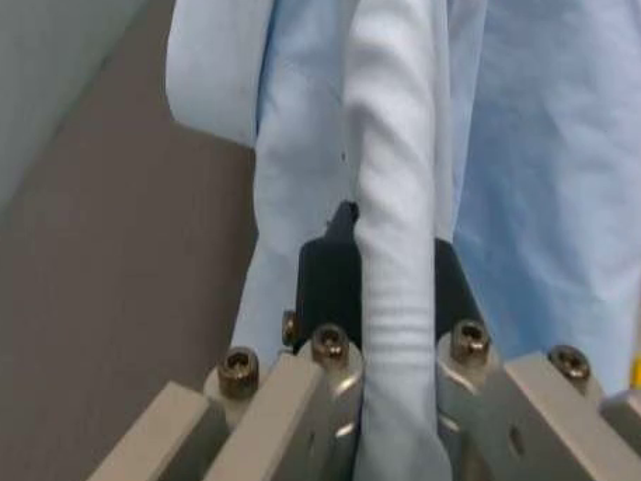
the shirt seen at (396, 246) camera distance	103 mm
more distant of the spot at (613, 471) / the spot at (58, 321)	The spot at (58, 321)
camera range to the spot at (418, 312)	100 mm
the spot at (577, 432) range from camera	70 mm
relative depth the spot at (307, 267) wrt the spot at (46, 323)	-316 mm
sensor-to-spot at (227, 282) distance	448 mm
